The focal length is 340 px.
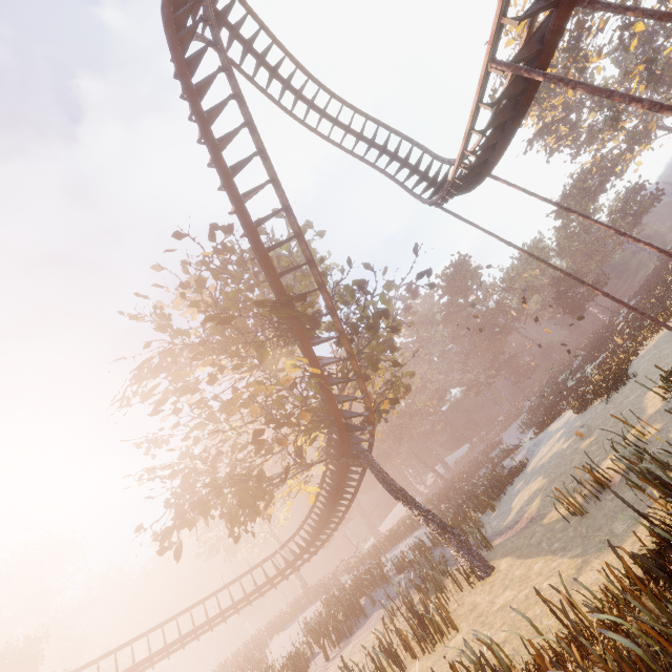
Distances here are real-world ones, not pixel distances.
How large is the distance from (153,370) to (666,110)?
1676 cm

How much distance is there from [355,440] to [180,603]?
83.4 metres

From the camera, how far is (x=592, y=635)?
628 cm

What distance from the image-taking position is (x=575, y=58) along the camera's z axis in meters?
31.7

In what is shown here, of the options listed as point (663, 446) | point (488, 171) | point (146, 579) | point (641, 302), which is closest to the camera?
point (663, 446)

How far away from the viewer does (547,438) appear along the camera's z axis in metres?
24.5

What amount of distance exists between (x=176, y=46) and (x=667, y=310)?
29.4 m

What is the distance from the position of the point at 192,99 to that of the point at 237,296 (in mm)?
8753

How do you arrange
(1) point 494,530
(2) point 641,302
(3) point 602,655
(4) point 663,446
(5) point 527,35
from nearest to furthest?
(3) point 602,655
(5) point 527,35
(4) point 663,446
(1) point 494,530
(2) point 641,302

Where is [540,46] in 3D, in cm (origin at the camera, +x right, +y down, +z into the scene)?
(458, -649, 754)

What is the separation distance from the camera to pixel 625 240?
184 ft

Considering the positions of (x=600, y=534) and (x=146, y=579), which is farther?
(x=146, y=579)

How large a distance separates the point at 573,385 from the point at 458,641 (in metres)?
28.1

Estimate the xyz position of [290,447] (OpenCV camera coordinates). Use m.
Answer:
(-6.55, 16.04, 48.19)

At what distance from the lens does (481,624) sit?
9.66m

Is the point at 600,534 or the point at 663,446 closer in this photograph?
the point at 600,534

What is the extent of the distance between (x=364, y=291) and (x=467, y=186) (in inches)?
243

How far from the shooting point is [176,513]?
12.5m

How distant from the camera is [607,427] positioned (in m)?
15.4

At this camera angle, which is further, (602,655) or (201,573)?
(201,573)

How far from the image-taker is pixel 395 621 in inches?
565

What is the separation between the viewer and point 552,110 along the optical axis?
179ft

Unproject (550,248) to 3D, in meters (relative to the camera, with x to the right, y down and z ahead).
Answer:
(43.26, -17.66, 67.69)
